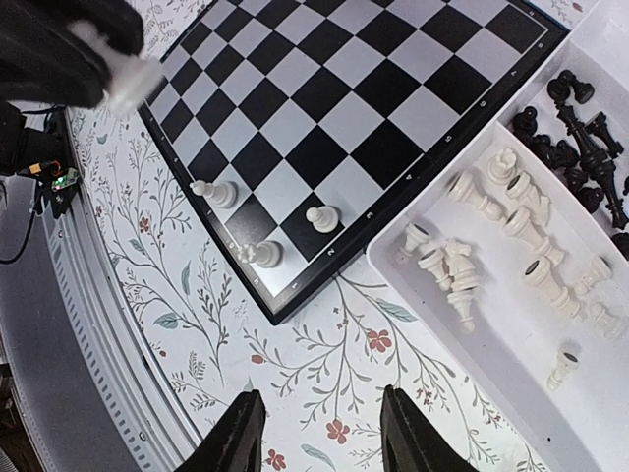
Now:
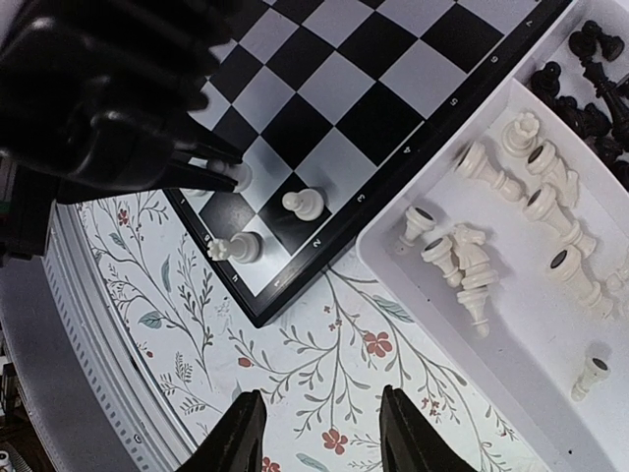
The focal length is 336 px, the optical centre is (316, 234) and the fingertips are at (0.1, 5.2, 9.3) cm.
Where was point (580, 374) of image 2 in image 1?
[554, 367]
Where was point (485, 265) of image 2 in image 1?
[470, 272]
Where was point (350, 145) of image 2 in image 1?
[362, 171]
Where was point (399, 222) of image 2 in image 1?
[400, 236]
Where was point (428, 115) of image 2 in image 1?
[427, 149]
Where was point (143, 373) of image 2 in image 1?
[155, 371]
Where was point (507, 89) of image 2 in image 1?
[492, 130]
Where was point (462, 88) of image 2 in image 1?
[455, 127]
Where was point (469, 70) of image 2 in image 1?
[462, 112]
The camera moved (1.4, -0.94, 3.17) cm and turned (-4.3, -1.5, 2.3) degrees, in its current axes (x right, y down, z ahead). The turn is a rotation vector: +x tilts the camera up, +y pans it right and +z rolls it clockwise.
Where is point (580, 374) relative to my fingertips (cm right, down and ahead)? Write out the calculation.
Same point in image 1: (554, 367)
Lens distortion: too large to triangulate
Depth ≈ 12.4 cm
Right of the camera ≈ 13.5 cm
Down from the camera ≈ 7.2 cm
Offset = (right, down, depth) − fingertips = (13.5, 7.2, 12.4) − (0.1, 5.2, 9.3) = (13.4, 2.0, 3.1) cm
Between the fingers? no
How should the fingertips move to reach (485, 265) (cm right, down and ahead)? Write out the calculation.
Same point in image 1: (470, 272)
Lens distortion: large, but it has little effect on this depth
With the camera's turn undone = (470, 272) rotated by (4.3, 1.5, -2.3) degrees = (481, 241)
Parallax in y = 241 − 265 = -24 px
Pixels from centre = 241 − 234 = 7 px
Depth = (focal length × move down − pixels from centre × move ahead) ÷ parallax = (336 × (-0.94) − 7 × 3.17) ÷ (-24) = (-315.84 − 22.19) ÷ (-24) = -338.03 ÷ (-24) = 14.1 cm
Right of the camera ≈ 7.8 cm
Down from the camera ≈ 1.5 cm
Offset = (right, down, depth) − fingertips = (7.8, 1.5, 14.1) − (0.1, 5.2, 9.3) = (7.7, -3.7, 4.8) cm
Between the fingers? no
